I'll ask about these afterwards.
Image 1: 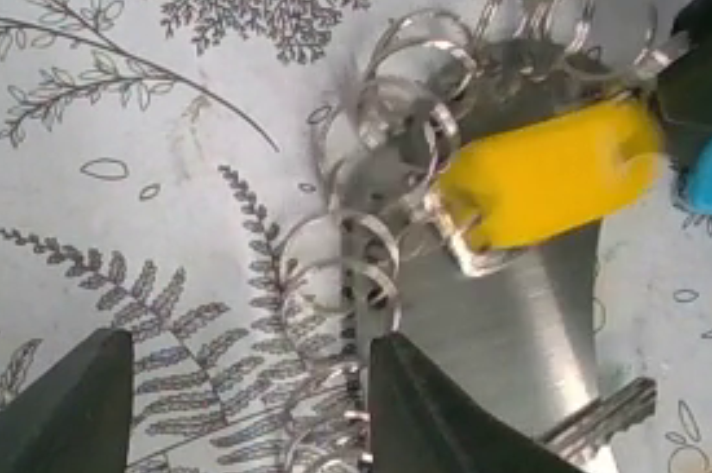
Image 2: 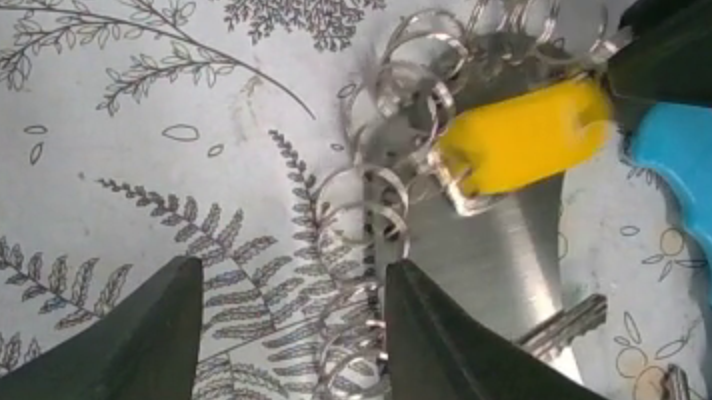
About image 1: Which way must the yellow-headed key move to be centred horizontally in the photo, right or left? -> left
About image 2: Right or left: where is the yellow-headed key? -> right
